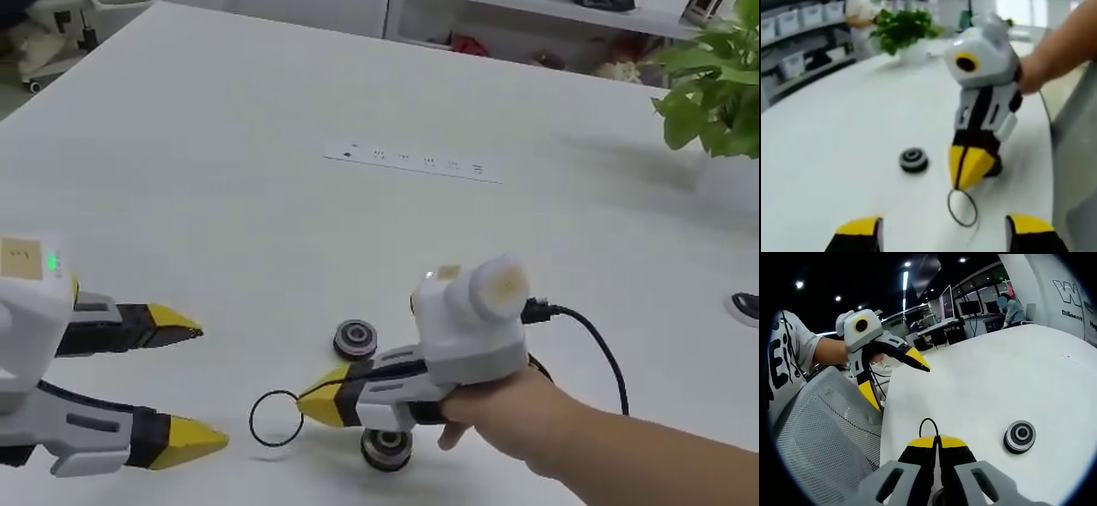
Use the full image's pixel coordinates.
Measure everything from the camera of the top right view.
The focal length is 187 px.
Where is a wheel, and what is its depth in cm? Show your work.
Pixel: (913, 159)
Edge pixels: (899, 160), (928, 160)
Span in the image = 928 - 899 = 29 px
Physical span ≈ 4.2 cm
Depth = focal length · physical span / span in the image = 187 · 4.2 / 29 = 27.1 cm
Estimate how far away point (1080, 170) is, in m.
0.21
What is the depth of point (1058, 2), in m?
3.34
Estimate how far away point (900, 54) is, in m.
0.85
